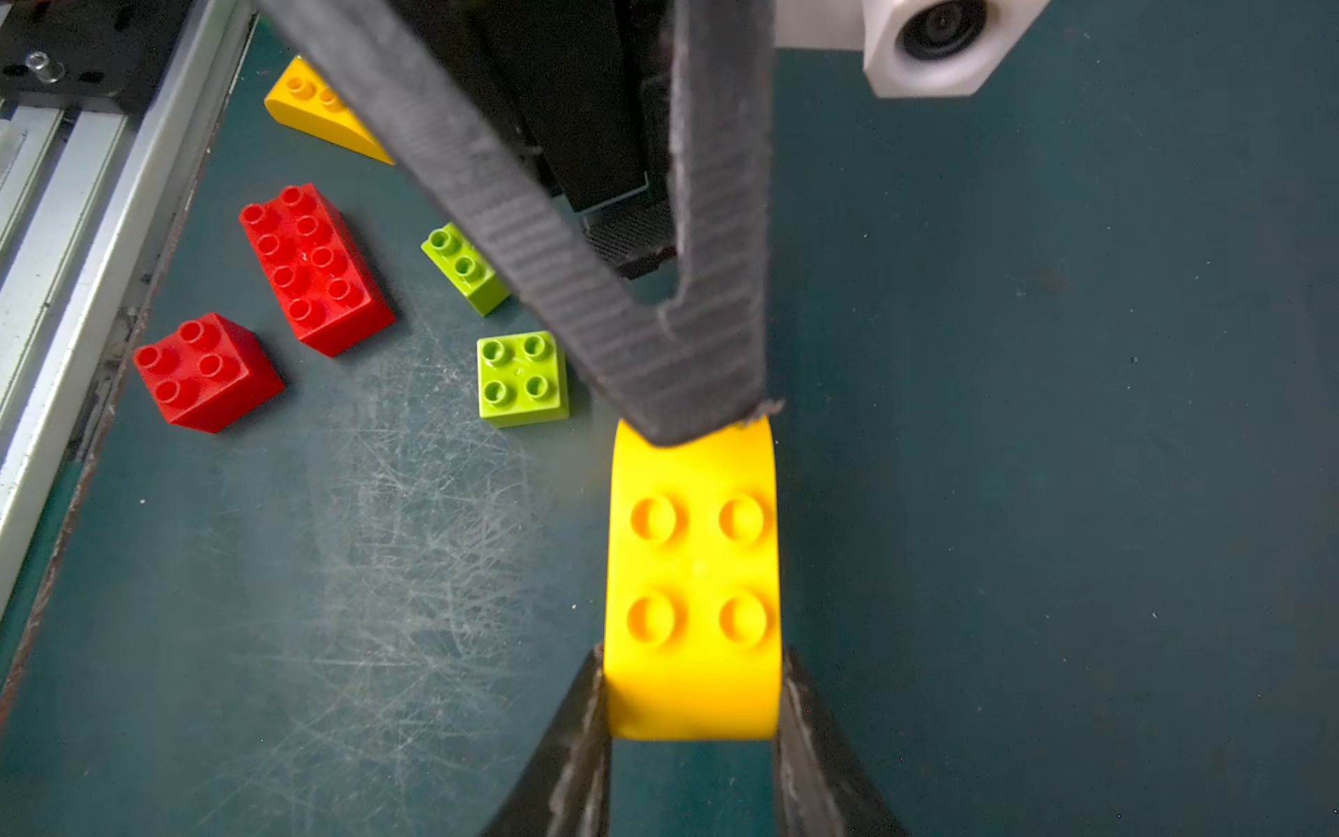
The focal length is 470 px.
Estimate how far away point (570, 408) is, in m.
0.214
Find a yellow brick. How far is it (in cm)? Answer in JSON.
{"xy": [694, 588], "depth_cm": 8.8}
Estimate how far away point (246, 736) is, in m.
0.175
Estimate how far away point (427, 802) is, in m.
0.174
